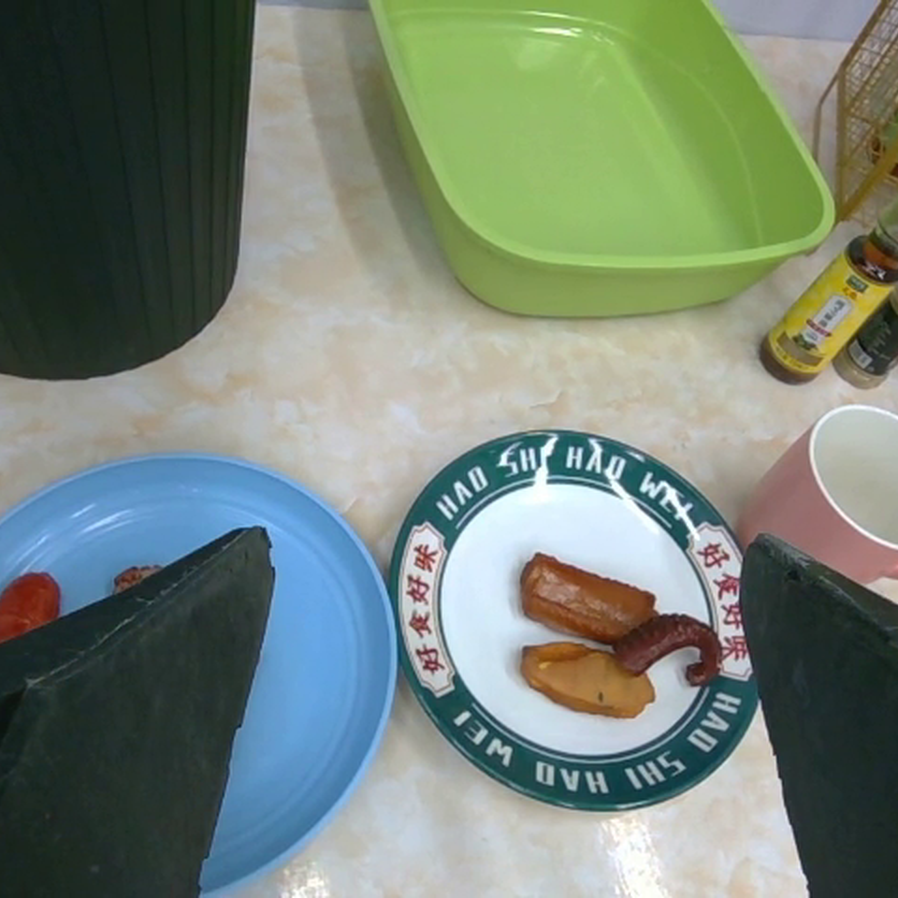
### Answer farther or closer: relative to the camera, which way must the pink mug move to reach the black bin at 8,131?
closer

### In image coordinates, must the blue plate at 139,509 move up or down to reach the yellow-labelled bottle?
up

### In the frame, are the jaws right or left of the pink mug?
left

### Which direction, right or left, would a robot push the yellow-labelled bottle to get it to the blue plate at 139,509?
left

### What displacement of the black bin at 8,131, in camera-frame left/right, up/down and forward/back, would make it coincide with the yellow-labelled bottle at 861,275? I need it in millimetres.
right by 391 millimeters, down by 12 millimeters, forward by 188 millimeters

### In image coordinates, must the pink mug move up or down to reach the black bin at 8,131?
up

### Assess: does a 200 millimeters forward motion of the gripper take the fingertips past the blue plate at 139,509?
yes

